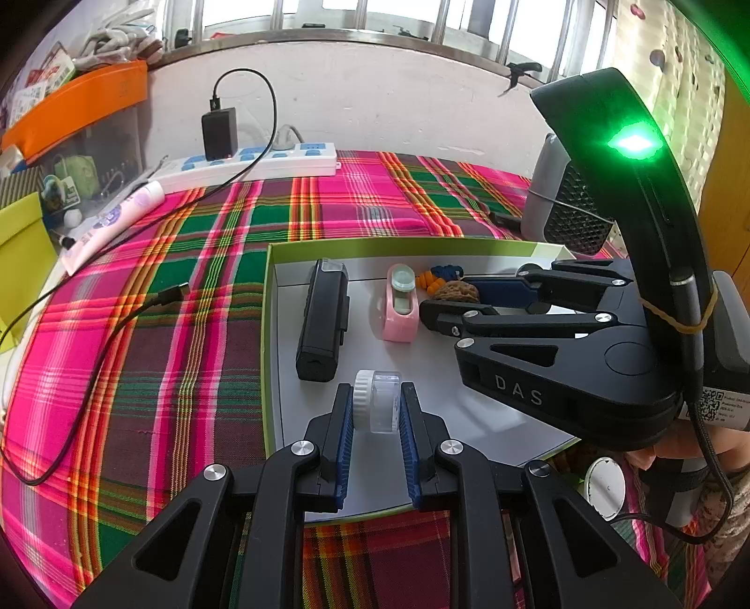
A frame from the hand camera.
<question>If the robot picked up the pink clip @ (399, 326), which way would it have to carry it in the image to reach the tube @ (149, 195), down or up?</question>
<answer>up</answer>
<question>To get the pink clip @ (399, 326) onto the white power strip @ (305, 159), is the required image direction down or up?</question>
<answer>up</answer>
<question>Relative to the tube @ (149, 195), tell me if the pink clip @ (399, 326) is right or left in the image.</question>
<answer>right</answer>
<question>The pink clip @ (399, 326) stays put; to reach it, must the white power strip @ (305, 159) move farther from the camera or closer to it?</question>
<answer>closer</answer>
